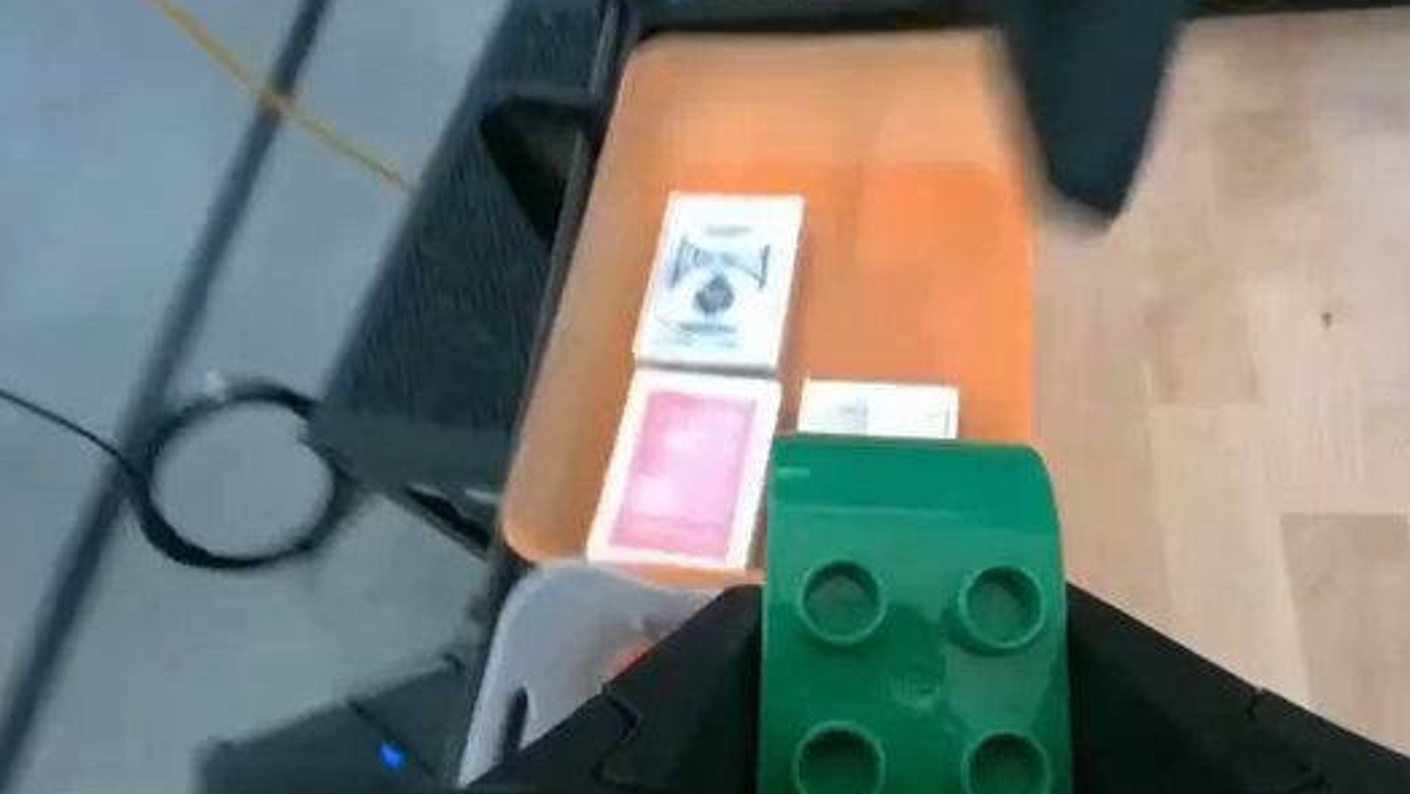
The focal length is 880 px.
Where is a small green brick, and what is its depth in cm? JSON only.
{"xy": [913, 760], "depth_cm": 8.6}
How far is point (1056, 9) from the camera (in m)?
0.110
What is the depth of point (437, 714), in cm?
70.5
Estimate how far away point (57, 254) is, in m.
1.670
